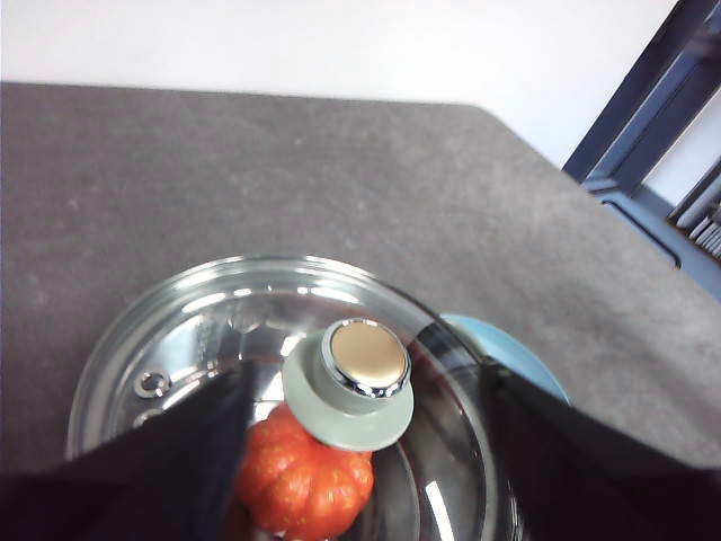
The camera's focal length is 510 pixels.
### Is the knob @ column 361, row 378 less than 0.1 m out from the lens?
Nope

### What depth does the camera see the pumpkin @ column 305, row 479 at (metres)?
Its depth is about 0.277 m.

